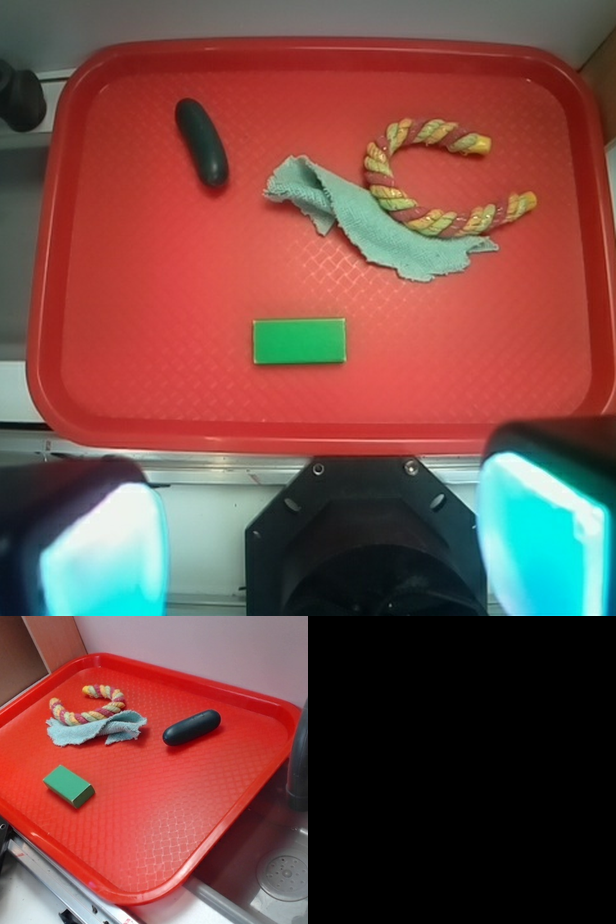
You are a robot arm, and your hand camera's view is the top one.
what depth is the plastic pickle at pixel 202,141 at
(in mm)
291

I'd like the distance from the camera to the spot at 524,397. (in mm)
277

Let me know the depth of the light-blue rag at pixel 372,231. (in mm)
282

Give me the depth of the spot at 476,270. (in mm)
288

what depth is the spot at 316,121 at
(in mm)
306

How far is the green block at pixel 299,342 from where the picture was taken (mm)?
274

